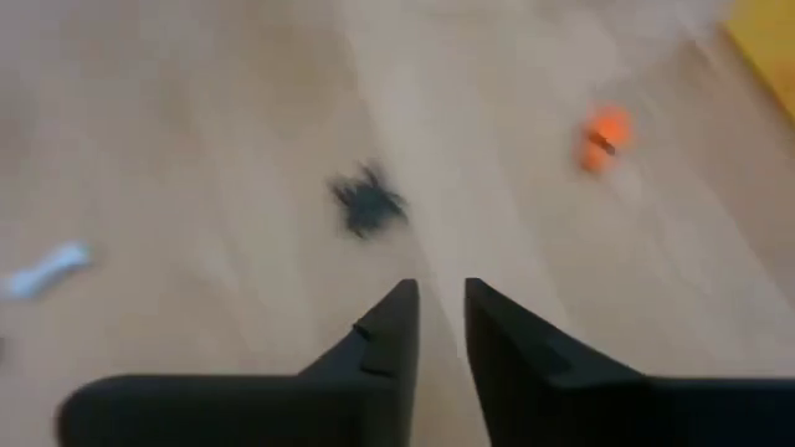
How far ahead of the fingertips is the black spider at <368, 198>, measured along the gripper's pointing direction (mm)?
Still 66 mm.
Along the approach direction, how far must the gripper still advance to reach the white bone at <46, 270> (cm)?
About 4.2 cm along the axis.
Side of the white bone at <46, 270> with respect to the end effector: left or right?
Left, judging by the image.
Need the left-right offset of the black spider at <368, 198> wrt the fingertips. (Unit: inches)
Approximately 0.9 in left.
